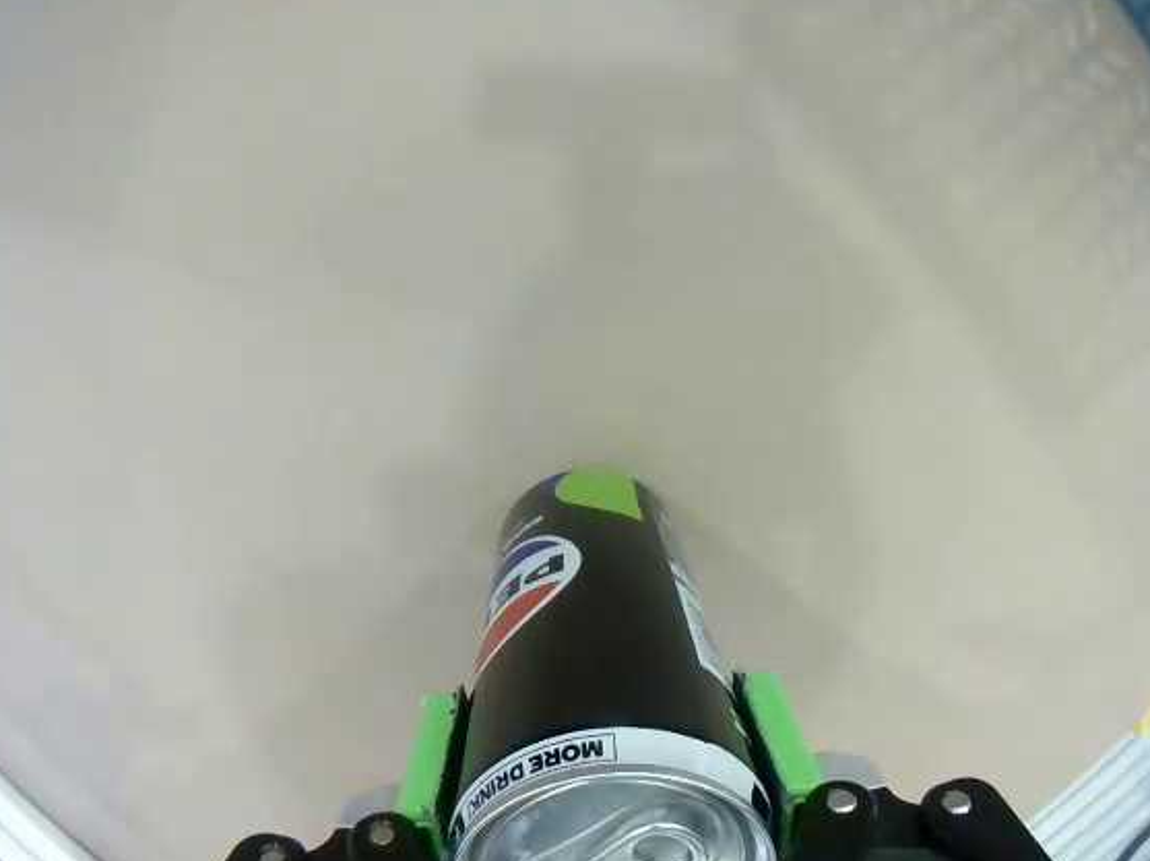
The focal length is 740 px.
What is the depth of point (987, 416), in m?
0.23
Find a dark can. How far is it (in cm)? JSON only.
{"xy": [610, 837], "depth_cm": 10.5}
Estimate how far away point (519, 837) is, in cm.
10.4
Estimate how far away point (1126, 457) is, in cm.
23.6
